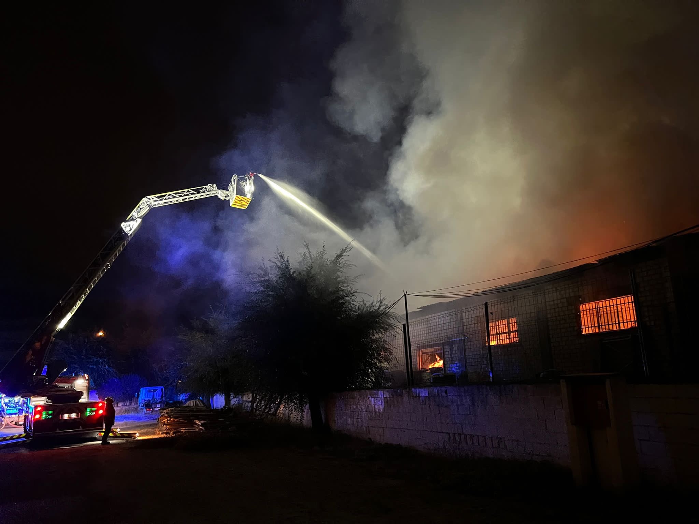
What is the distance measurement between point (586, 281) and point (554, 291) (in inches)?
40.3

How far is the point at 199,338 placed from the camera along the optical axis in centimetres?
2159

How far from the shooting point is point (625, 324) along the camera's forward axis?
11859 mm

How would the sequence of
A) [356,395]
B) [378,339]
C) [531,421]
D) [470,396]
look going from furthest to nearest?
[378,339]
[356,395]
[470,396]
[531,421]

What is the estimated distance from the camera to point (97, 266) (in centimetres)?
1655

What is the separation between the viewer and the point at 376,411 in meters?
11.2

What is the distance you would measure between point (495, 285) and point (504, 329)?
17.7 ft

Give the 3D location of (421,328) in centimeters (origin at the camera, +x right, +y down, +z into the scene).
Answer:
(311, 288, 1862)

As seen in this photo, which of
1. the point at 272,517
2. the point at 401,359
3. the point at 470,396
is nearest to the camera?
the point at 272,517

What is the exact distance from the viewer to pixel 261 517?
18.1ft

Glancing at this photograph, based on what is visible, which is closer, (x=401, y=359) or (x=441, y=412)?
(x=441, y=412)

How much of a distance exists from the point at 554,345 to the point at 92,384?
42402mm

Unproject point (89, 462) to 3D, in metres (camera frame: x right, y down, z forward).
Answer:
(-6.04, 4.66, 9.97)

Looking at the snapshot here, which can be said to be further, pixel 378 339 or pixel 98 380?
pixel 98 380

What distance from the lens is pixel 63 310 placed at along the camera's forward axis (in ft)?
50.2

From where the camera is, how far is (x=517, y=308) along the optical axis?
1503 centimetres

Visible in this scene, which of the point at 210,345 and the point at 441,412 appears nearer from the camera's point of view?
the point at 441,412

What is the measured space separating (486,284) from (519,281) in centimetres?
454

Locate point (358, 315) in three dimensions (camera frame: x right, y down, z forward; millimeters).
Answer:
(291, 1775, 14375)

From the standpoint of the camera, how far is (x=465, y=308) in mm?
16422

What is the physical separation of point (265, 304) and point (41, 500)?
7.92 meters

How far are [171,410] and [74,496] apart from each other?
34.3 feet

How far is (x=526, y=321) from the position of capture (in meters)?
14.4
